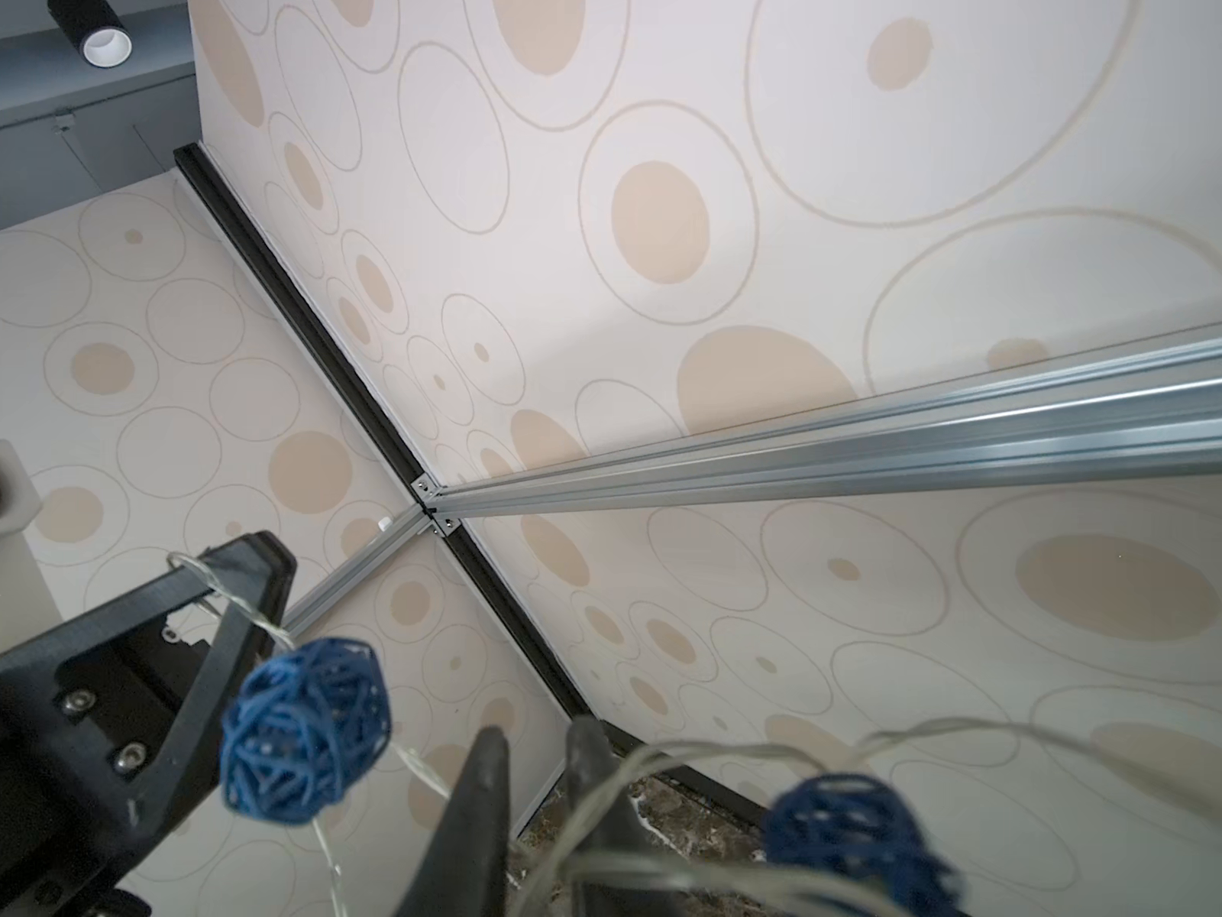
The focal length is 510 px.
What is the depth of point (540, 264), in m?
0.341
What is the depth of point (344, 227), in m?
0.501
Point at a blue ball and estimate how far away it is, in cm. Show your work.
Pixel: (308, 717)
Opposite edges: (224, 731), (390, 731)
Size in the image = 390 - 224 = 166 px
Real size ≈ 3.1 cm
Depth = focal length × real size / size in the image = 510 × 3.1 / 166 = 9.5 cm
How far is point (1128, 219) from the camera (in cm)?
15.5
